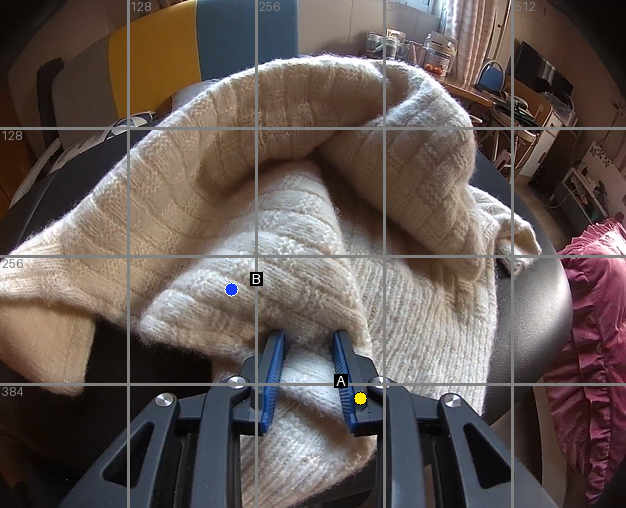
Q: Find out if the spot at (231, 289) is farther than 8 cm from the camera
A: yes
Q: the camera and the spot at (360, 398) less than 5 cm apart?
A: no
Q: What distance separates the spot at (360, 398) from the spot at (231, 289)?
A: around 6.9 cm
